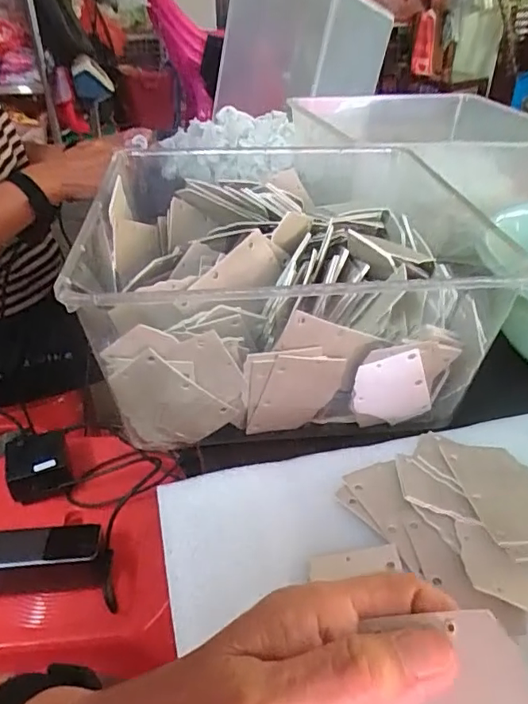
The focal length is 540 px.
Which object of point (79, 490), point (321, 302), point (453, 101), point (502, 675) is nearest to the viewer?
point (502, 675)

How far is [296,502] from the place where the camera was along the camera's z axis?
1.174ft

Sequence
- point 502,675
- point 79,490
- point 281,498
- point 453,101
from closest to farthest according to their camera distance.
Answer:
1. point 502,675
2. point 281,498
3. point 79,490
4. point 453,101

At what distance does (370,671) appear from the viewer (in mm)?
152

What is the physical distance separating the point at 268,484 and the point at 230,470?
2.9 cm

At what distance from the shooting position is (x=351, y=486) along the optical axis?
0.360 metres

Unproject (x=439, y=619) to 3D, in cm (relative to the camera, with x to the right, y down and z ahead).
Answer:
(5.6, 8.6, 17.2)

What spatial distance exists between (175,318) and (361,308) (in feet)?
0.482

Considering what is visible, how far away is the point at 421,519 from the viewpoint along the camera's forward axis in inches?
13.16

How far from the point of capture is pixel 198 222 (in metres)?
0.566

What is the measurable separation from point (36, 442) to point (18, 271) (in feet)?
0.892

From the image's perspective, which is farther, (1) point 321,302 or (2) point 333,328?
(1) point 321,302

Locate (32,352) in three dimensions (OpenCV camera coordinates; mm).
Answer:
(-363, 0, 862)

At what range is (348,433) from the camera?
42.6 cm

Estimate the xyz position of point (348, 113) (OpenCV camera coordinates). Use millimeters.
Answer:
(141, -395, 904)

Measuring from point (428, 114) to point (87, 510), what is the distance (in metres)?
0.794

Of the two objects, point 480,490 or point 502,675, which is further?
point 480,490

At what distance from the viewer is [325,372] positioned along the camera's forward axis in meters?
0.374

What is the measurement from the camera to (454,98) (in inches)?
32.73

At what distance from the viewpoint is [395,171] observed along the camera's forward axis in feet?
1.972

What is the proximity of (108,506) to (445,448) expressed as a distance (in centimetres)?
48.6

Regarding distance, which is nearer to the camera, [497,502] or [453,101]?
[497,502]

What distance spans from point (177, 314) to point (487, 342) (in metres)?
0.222
